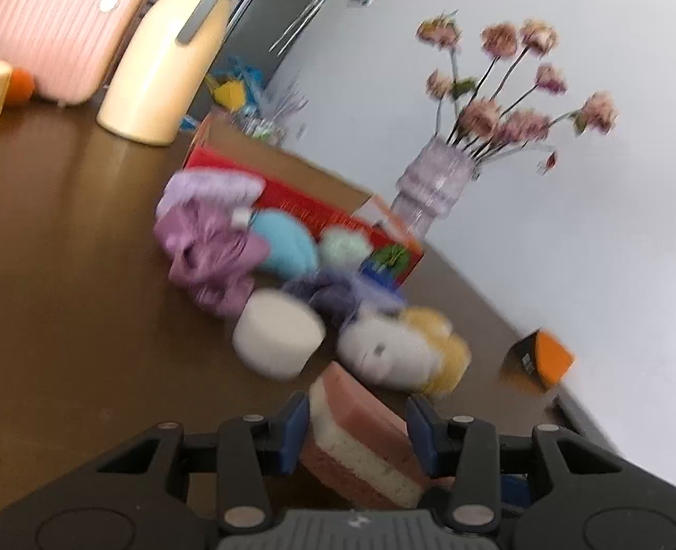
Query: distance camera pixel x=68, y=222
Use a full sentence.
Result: The estimated depth of pixel x=68, y=222 from the camera is 266 mm.
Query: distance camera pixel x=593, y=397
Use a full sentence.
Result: The estimated depth of pixel x=593, y=397 from the camera is 607 mm.
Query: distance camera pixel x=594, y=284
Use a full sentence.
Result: The estimated depth of pixel x=594, y=284 from the camera is 665 mm.
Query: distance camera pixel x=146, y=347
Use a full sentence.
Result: The estimated depth of pixel x=146, y=347 from the camera is 216 mm.
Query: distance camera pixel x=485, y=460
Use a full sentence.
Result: The estimated depth of pixel x=485, y=460 from the camera is 74 mm.
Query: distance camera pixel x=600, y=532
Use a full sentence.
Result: The estimated depth of pixel x=600, y=532 from the camera is 43 mm.
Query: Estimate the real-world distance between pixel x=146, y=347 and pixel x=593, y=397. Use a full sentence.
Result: Measured in 3D, the distance from pixel x=146, y=347 to pixel x=593, y=397 is 745 mm.
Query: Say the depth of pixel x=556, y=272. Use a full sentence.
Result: Seen from the camera, pixel x=556, y=272 lies at a depth of 744 mm.
